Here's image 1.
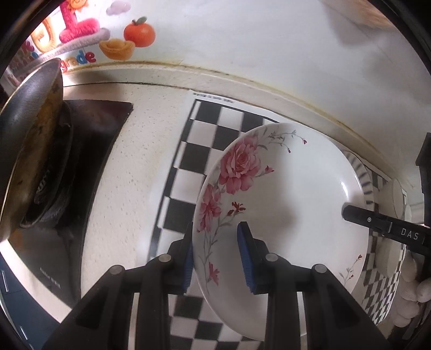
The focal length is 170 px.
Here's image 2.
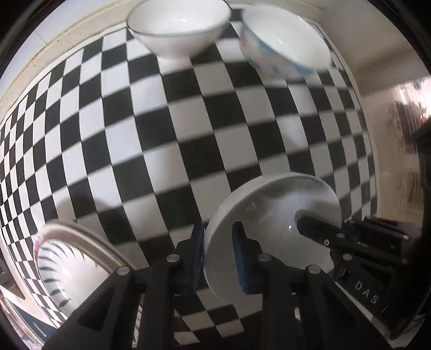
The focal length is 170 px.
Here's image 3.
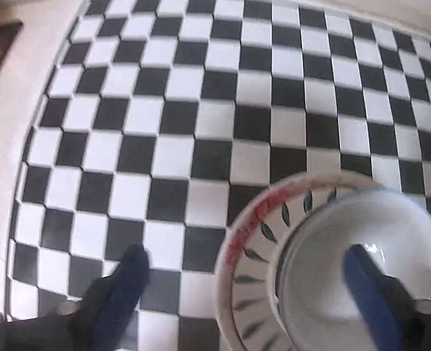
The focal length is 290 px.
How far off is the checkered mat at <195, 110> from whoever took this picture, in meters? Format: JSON {"estimate_m": 0.321}
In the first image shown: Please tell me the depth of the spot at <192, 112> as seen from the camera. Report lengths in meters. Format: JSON {"estimate_m": 0.289}
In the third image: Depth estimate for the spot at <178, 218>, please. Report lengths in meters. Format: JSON {"estimate_m": 0.289}
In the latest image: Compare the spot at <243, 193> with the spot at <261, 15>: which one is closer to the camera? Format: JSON {"estimate": "spot at <243, 193>"}
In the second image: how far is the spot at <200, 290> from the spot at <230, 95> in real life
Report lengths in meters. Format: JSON {"estimate_m": 0.251}
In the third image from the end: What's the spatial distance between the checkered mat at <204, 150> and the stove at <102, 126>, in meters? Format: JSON {"estimate_m": 0.217}
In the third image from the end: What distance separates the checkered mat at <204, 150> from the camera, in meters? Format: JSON {"estimate_m": 0.272}
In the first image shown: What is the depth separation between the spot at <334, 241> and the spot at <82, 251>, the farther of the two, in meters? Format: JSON {"estimate_m": 0.049}
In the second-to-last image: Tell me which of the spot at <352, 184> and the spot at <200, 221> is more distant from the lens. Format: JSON {"estimate": "spot at <352, 184>"}
